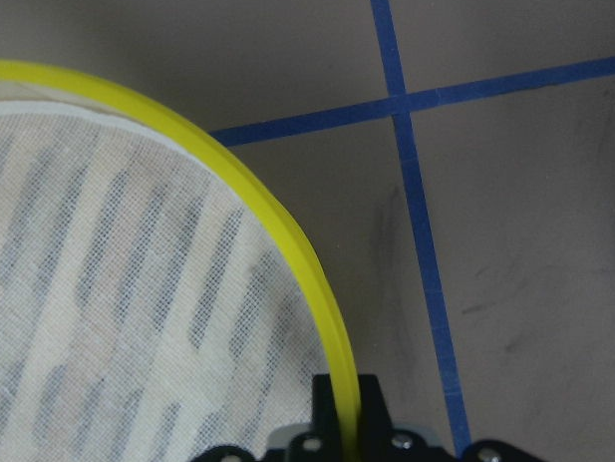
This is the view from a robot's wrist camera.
Can you tell me whether the spot at pixel (27,66) or the spot at pixel (539,161) is closer to the camera? The spot at pixel (27,66).
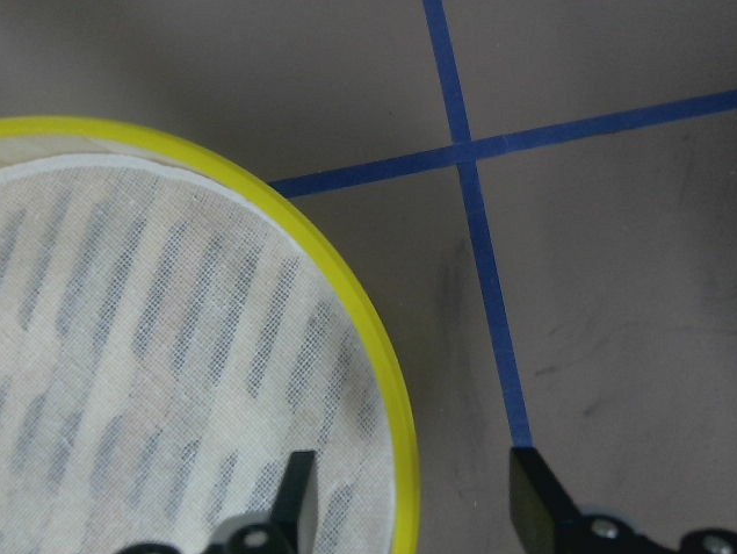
Can you tell me whether the spot at pixel (530,479) or the spot at pixel (669,222) is closer to the camera? The spot at pixel (530,479).
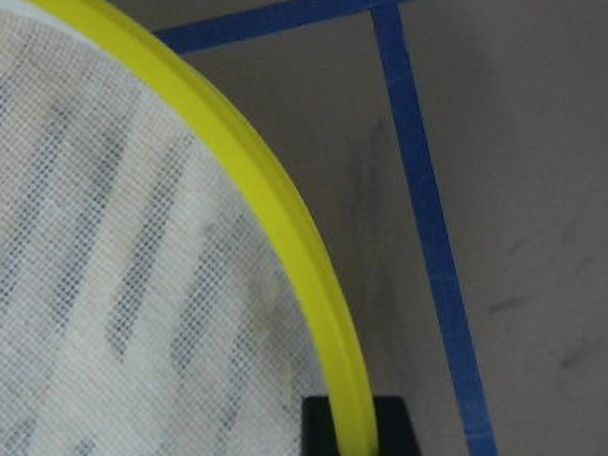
Can you tell me whether the spot at pixel (113,439) or the spot at pixel (288,144) is closer to the camera? The spot at pixel (113,439).
